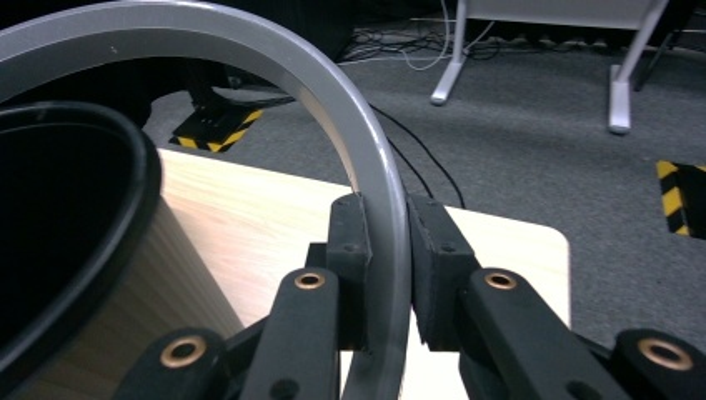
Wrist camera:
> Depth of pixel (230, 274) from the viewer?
0.467 m
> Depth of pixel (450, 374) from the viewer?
0.362 m
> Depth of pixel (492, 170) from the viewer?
1.397 m
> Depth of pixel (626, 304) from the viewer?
1.006 m
